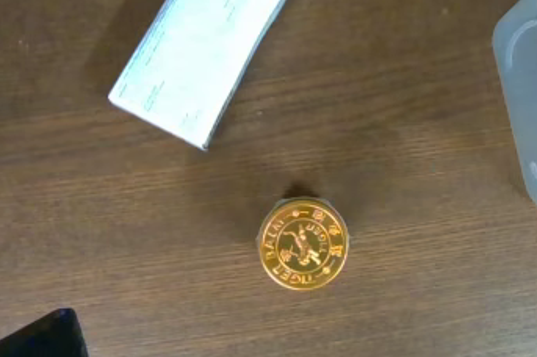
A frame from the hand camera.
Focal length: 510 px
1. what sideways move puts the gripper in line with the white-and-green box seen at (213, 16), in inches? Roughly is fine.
2 in to the left
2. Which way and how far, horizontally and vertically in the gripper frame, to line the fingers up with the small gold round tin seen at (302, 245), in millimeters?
14 mm to the left, 58 mm down
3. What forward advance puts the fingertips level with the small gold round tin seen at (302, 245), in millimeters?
around 107 mm
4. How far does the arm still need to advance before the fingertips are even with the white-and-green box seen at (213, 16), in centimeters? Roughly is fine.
around 18 cm
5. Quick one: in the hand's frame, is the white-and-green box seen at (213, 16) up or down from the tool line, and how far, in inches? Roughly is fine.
1 in up
